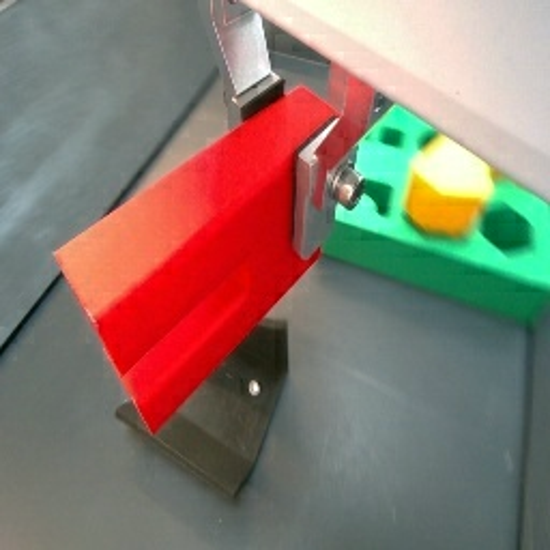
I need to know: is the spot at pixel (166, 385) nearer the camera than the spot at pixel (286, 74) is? yes
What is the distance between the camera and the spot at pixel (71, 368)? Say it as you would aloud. thirty-five centimetres
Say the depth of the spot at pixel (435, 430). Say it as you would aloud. thirty centimetres
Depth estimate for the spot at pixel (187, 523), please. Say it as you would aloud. twenty-eight centimetres
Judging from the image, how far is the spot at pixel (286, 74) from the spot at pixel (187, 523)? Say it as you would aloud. fifty-one centimetres
